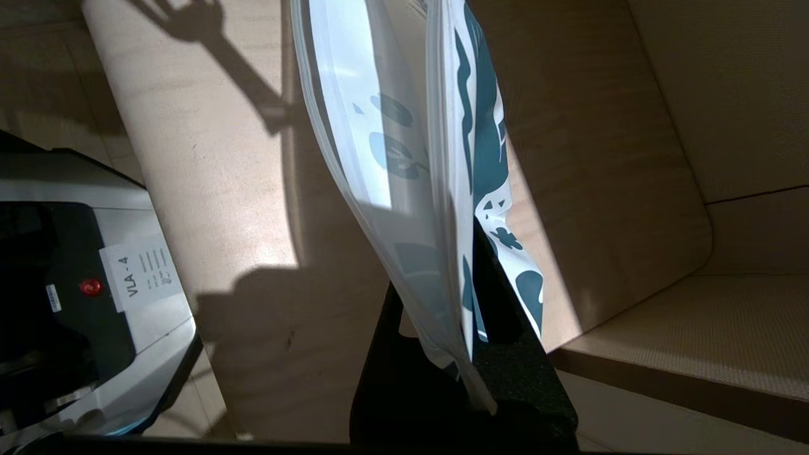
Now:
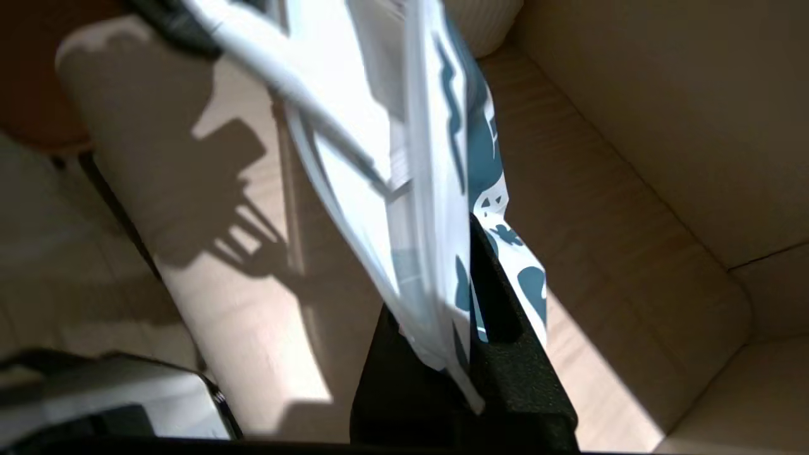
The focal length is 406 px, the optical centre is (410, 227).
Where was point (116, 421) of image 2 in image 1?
[64, 218]
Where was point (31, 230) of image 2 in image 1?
out of view
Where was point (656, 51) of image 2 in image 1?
out of view
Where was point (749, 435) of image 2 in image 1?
[660, 342]
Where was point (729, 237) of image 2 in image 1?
[721, 168]
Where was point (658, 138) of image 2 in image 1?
[695, 38]
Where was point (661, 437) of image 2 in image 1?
[578, 333]
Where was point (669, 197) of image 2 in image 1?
[678, 112]
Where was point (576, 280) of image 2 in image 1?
[550, 167]
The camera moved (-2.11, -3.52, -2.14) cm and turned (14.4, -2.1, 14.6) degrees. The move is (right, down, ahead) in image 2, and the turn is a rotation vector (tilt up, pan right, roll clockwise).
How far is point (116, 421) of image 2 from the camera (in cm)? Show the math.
In image 1: (64, 218)
Lens distortion: too large to triangulate
Depth by eye ≈ 62.4 cm
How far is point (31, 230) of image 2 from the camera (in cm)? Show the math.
In image 1: out of view, so can't triangulate
Depth by eye ≈ 98.0 cm
